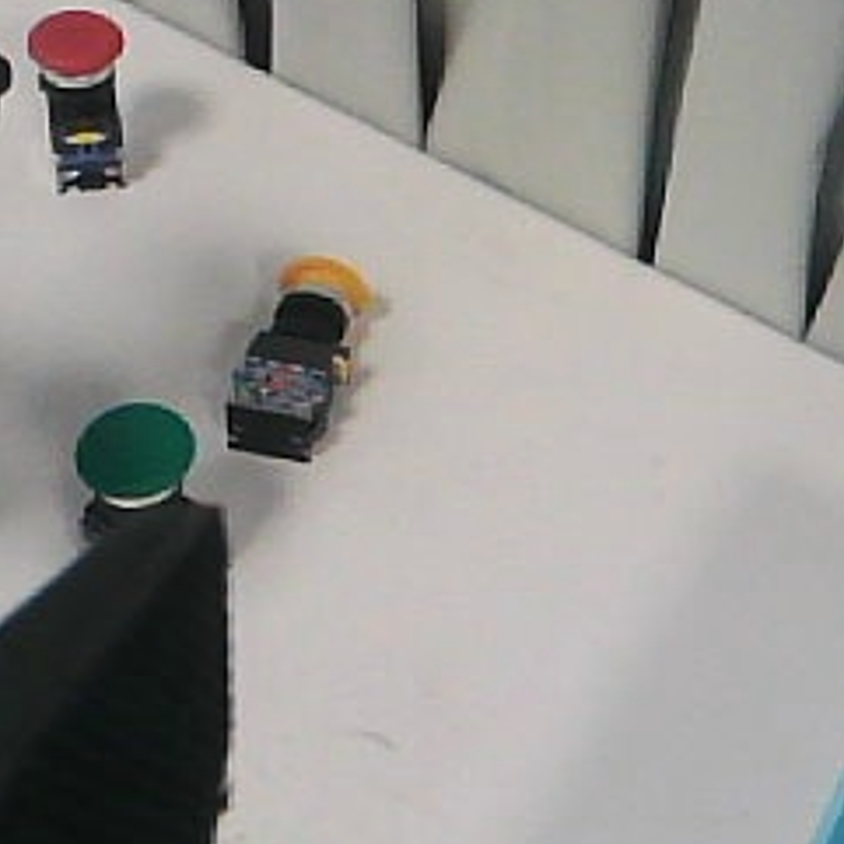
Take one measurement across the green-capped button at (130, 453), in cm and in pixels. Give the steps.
Actual span ~ 3.9 cm
Edge pixels: (75, 453), (194, 453)
Span in pixels = 194 - 75 = 119 px
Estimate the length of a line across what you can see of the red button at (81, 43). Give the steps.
Actual span ~ 3.7 cm
Edge pixels: (29, 43), (124, 43)
Span in pixels = 124 - 29 = 95 px
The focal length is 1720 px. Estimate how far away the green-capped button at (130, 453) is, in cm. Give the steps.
Depth = focal length * actual span / span in pixels = 1720 * 3.9 / 119 = 56.4 cm
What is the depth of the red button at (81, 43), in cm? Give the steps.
Depth = focal length * actual span / span in pixels = 1720 * 3.7 / 95 = 67.0 cm
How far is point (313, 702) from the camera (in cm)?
61.1
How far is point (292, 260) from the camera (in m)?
0.755
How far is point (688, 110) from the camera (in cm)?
69.6
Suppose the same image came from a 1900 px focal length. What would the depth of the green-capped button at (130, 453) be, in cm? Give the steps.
Depth = focal length * actual span / span in pixels = 1900 * 3.9 / 119 = 62.3 cm
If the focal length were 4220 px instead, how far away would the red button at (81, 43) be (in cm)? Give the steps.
Depth = focal length * actual span / span in pixels = 4220 * 3.7 / 95 = 164.4 cm
